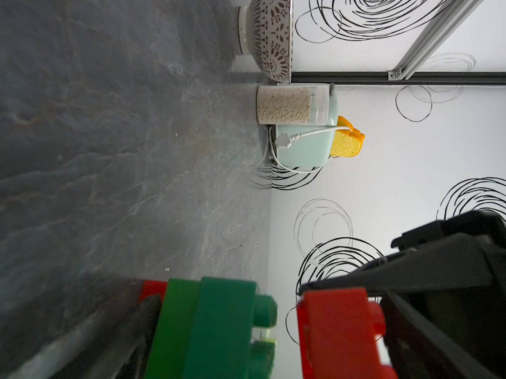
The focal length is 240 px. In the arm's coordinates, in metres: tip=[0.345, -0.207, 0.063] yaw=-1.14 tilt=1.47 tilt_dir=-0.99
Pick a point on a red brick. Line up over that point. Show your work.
Red brick: at (334, 330)
Going straight down, the gripper lands at: (129, 292)
Error right in the image ≈ -0.022 m (measured parallel to the ground, though from here the point appears right of the landing spot)
Error up in the image ≈ 0.017 m (measured parallel to the ground, though from here the point appears below the landing spot)
Image right, in the arm's axes = (cos(yaw), sin(yaw)) = (cos(-1.14), sin(-1.14)) = (0.418, -0.909)
Image up, in the arm's axes = (-sin(yaw), cos(yaw)) = (0.909, 0.418)
Move = error right * image right + error up * image up = -0.022 * (0.418, -0.909) + 0.017 * (0.909, 0.418) = (0.006, 0.027) m
Goal = tip + move = (0.345, -0.207) + (0.006, 0.027) = (0.351, -0.180) m
Distance to move = sqrt(0.006^2 + 0.027^2) = 0.028 m
Lined up already (within 0.02 m)? 0.028 >= 0.02, so no
